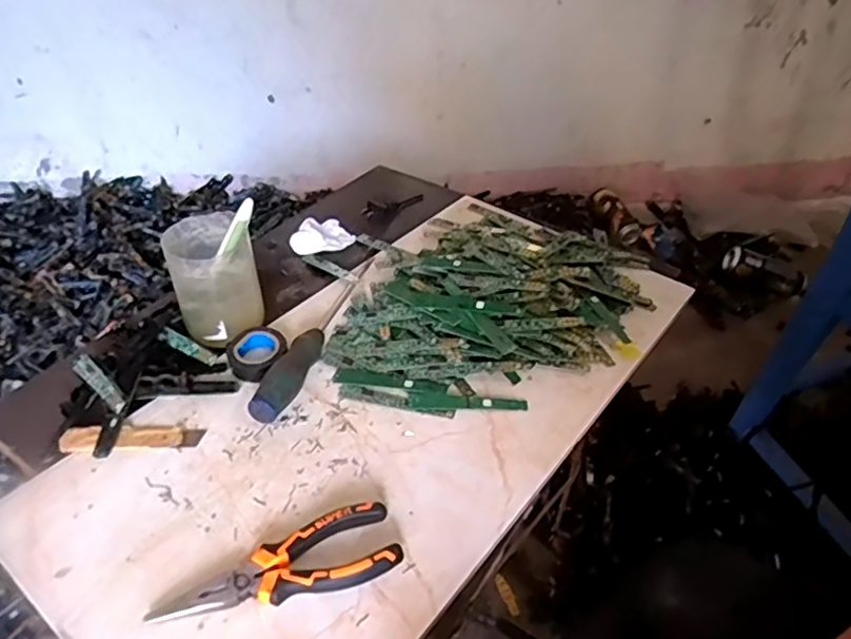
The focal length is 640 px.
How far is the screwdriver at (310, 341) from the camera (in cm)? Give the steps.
Edge pixels: (371, 257), (256, 420)
Real size across the view: about 18.6 cm
Size in the image = sqrt((371 - 256)^2 + (420 - 257)^2) = 199 px
Distance from the camera = focal length * real size / size in the image = 640 * 18.6 / 199 = 59.8 cm
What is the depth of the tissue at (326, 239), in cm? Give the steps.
Edge pixels: (289, 245), (356, 236)
Real size across the view: about 7.8 cm
Size in the image = sqrt((356 - 289)^2 + (245 - 236)^2) = 68 px
Distance from the camera = focal length * real size / size in the image = 640 * 7.8 / 68 = 73.4 cm
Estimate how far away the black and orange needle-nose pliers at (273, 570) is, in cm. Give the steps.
Edge pixels: (144, 616), (382, 520)
Real size across the view: about 16.9 cm
Size in the image = sqrt((382 - 144)^2 + (616 - 520)^2) = 257 px
Distance from the camera = focal length * real size / size in the image = 640 * 16.9 / 257 = 42.1 cm
